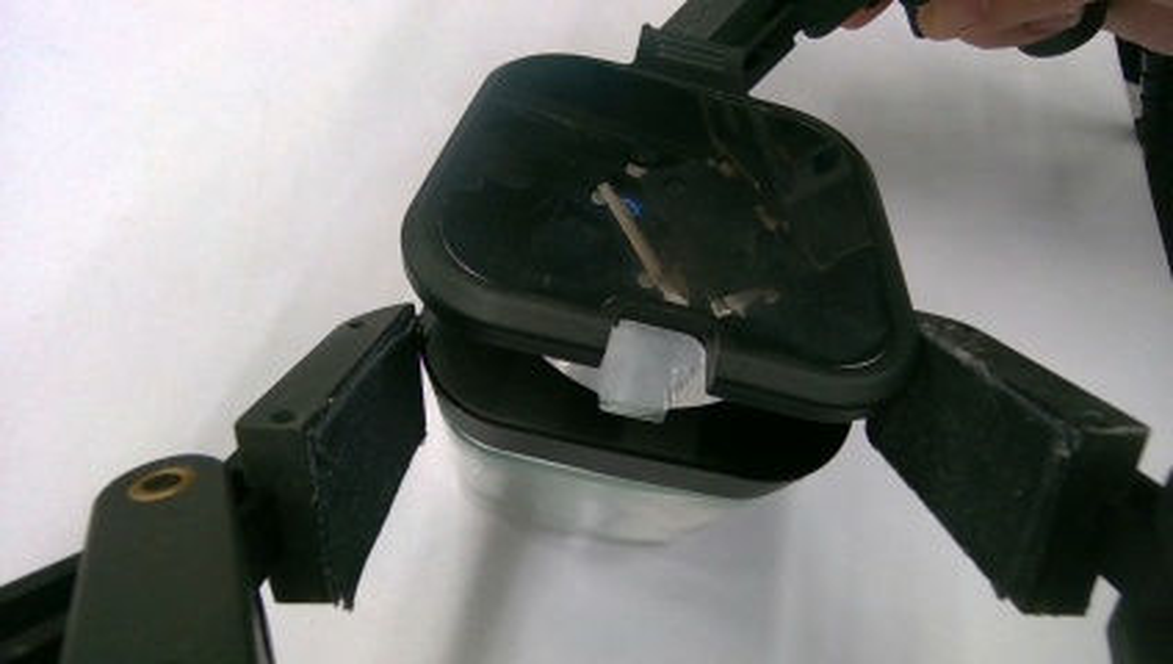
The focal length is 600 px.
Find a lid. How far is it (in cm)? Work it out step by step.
Location: (648, 200)
Edge pixels: (430, 175), (904, 286)
Size in pixels = √((904 − 430)² + (286 − 175)²) = 487 px
Real size ≈ 6.9 cm
Depth = focal length × real size ÷ size in pixels = 600 × 6.9 ÷ 487 = 8.5 cm
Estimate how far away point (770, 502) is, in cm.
17.4
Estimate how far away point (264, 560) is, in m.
0.067
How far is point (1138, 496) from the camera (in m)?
0.065
